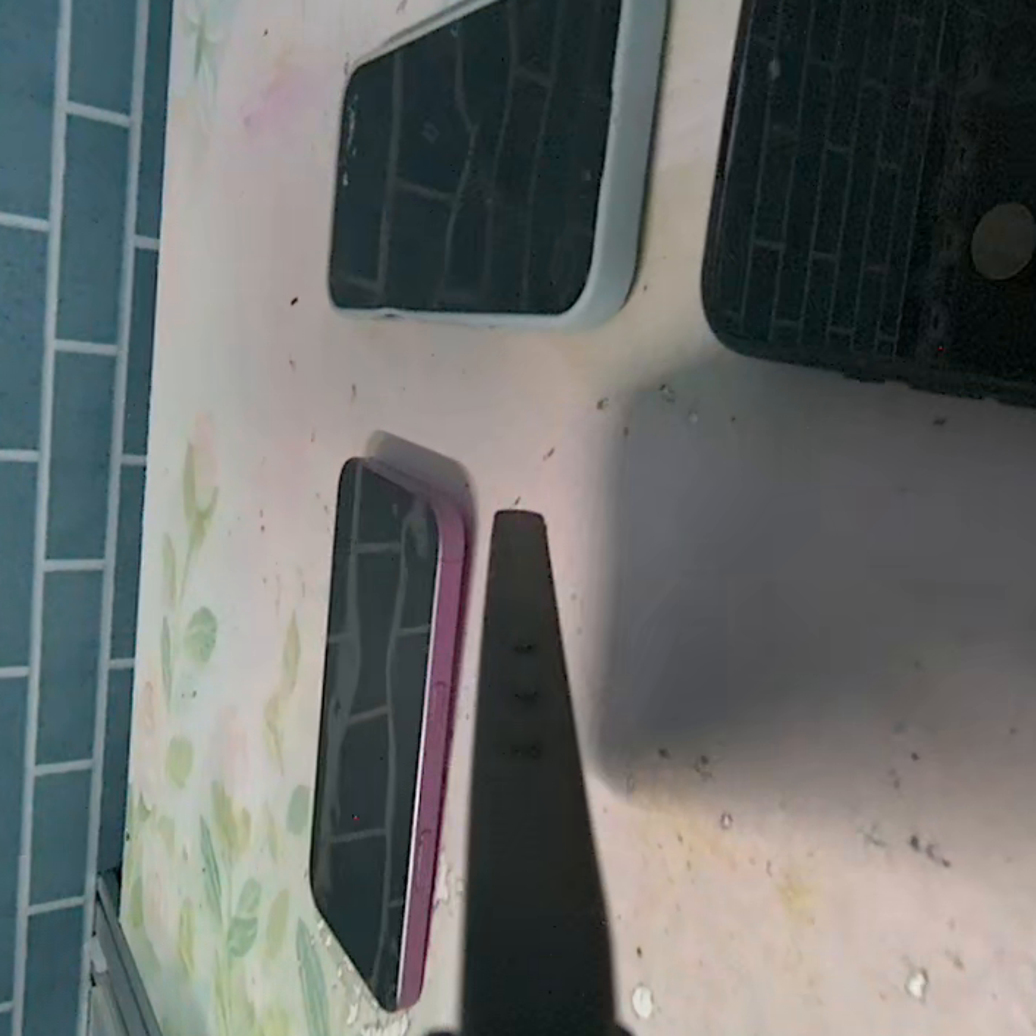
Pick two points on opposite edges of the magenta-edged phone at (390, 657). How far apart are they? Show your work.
Physical size ≈ 14.7 cm
Opposite edges: (366, 982), (405, 472)
Size in the image = sqrt((405 - 366)^2 + (982 - 472)^2) = 511 px
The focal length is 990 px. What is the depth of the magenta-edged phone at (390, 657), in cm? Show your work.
Depth = focal length * physical size / size in the image = 990 * 14.7 / 511 = 28.5 cm
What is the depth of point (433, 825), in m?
0.281
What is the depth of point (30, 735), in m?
0.620
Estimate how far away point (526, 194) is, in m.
0.228
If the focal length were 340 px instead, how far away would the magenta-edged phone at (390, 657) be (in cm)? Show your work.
Depth = focal length * physical size / size in the image = 340 * 14.7 / 511 = 9.8 cm
